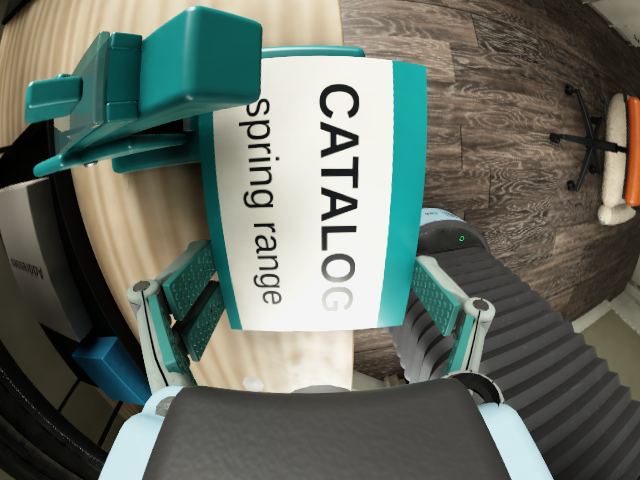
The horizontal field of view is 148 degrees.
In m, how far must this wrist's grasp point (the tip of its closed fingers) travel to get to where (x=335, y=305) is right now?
0.022

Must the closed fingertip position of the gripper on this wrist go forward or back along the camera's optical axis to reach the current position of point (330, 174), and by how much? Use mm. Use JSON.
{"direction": "back", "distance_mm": 19}

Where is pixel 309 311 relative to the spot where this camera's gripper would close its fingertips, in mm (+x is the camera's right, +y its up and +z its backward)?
(-4, -21, -9)

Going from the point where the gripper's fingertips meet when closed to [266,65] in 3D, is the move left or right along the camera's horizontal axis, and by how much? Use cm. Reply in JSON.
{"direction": "left", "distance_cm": 2.2}

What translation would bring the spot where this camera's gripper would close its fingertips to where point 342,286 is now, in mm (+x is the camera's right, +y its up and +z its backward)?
(15, -5, -4)

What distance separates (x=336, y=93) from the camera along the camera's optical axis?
98 mm

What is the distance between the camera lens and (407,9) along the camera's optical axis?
2.031ft

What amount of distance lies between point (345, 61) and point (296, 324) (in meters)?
0.145

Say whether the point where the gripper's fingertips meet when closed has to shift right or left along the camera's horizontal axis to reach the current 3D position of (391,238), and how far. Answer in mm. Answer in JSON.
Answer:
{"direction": "right", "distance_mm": 39}

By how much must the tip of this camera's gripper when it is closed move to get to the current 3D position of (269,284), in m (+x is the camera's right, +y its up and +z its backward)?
(-0.025, -0.004, -0.002)

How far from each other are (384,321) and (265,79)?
14.9cm

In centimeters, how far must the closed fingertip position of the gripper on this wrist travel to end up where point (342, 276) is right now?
1.5

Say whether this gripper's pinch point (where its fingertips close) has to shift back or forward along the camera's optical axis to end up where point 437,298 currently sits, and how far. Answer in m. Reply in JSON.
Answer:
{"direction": "back", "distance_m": 0.027}

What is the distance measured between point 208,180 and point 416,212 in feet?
0.346

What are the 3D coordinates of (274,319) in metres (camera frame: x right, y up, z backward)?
(-0.027, -0.048, -0.142)

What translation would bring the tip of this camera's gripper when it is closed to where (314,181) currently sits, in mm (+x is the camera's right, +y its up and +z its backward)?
(0, 48, 18)

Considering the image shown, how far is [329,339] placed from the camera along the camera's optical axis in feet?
0.605

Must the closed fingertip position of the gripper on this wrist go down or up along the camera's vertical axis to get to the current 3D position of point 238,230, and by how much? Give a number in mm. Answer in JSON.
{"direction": "up", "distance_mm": 25}

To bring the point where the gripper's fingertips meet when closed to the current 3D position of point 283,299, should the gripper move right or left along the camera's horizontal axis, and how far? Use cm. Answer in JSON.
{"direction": "left", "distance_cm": 1.8}

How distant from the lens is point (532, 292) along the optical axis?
45.3 centimetres
